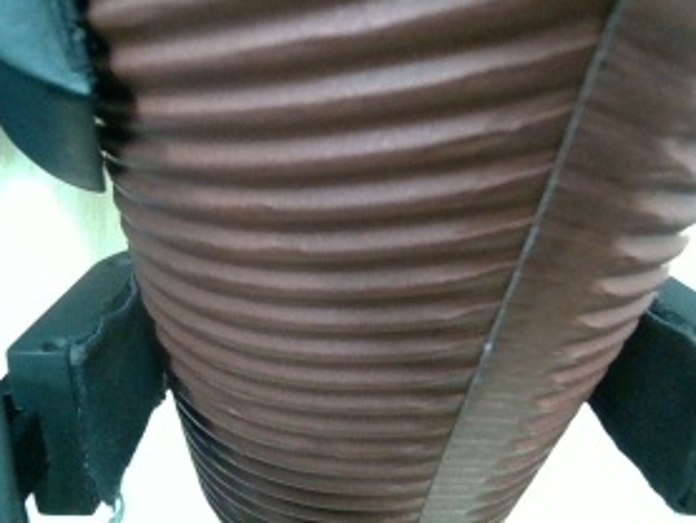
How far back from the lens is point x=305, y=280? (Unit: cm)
5.0 cm from the camera.
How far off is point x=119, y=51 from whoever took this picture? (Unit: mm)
Depth: 44 mm.
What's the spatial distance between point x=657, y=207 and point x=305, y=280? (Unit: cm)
Estimated: 3.2 cm.
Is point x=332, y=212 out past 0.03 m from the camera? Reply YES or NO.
YES.
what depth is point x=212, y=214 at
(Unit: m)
Point x=212, y=214 sits about 0.049 m away.
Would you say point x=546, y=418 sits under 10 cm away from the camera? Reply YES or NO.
YES.
